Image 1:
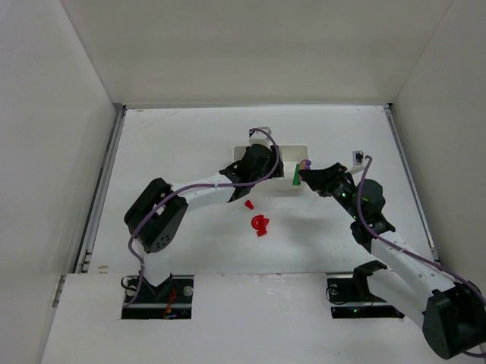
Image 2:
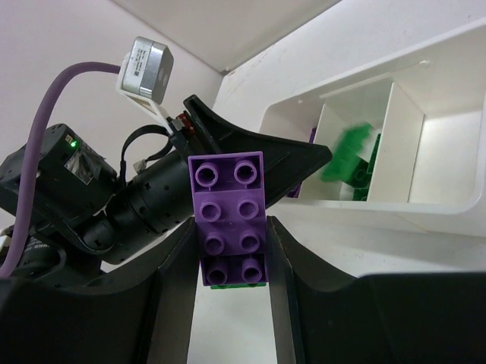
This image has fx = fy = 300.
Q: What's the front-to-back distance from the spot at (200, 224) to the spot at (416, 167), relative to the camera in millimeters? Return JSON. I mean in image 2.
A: {"value_mm": 168}
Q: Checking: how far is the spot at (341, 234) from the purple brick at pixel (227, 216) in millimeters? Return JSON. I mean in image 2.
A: {"value_mm": 252}
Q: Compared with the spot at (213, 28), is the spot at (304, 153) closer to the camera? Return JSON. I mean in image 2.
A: {"value": true}
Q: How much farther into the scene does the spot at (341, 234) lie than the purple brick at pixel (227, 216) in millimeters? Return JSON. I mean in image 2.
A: {"value_mm": 217}
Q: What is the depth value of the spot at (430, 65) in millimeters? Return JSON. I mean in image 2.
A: {"value_mm": 246}
